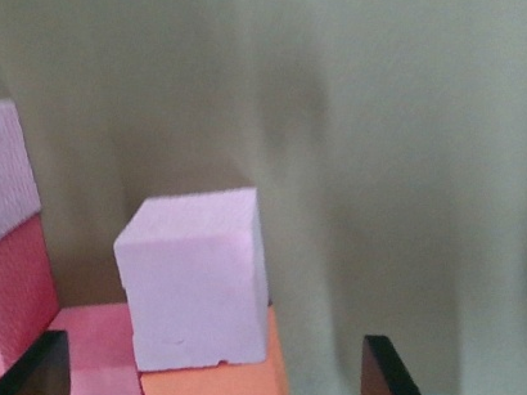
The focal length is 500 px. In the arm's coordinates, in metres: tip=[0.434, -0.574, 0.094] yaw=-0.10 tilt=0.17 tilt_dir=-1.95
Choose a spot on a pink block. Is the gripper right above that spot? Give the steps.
Pink block: at (188, 251)
Spot straight below the gripper: (228, 293)
Offset right in the image ≈ -0.016 m
Offset up in the image ≈ 0.019 m
Image right, in the arm's axes = (cos(yaw), sin(yaw)) = (cos(-0.10), sin(-0.10)) = (0.995, -0.100)
Image up, in the arm's axes = (-sin(yaw), cos(yaw)) = (0.100, 0.995)
Move = offset right × image right + offset up × image up = -0.016 × (0.995, -0.100) + 0.019 × (0.100, 0.995) = (-0.014, 0.021) m
New position = tip + move = (0.434, -0.574) + (-0.014, 0.021) = (0.420, -0.553) m
Length of the move = √((-0.014)² + 0.021²) = 0.025 m
Lined up (within 0.02 m)? 0.025 ≥ 0.02, so no
